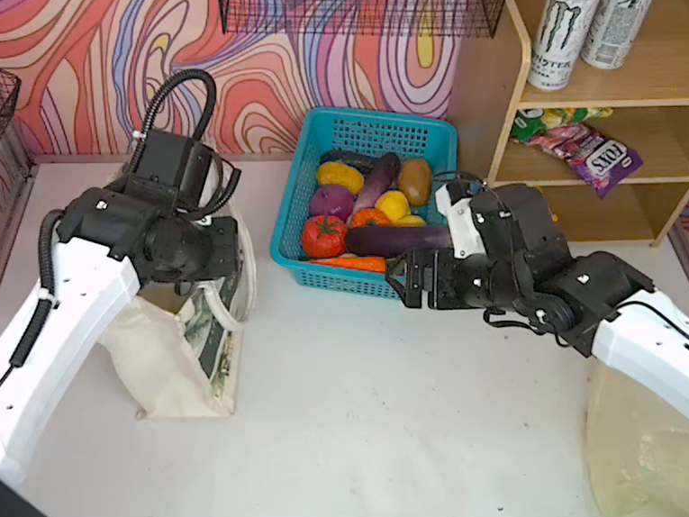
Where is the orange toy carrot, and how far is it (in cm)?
(349, 261), 100.2 cm
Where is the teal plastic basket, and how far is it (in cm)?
(432, 139), 117.2 cm
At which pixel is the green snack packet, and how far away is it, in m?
(528, 123), 0.972 m
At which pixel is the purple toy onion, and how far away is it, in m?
(330, 200), 1.089 m
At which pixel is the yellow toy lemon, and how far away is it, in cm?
(396, 205), 110.2 cm
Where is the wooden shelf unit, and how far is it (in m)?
(571, 117), 0.983 m
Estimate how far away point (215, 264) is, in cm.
70.7
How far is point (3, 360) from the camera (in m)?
0.455
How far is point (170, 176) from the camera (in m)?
0.597
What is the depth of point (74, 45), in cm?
109.8
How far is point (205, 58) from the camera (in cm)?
112.6
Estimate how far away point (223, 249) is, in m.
0.709
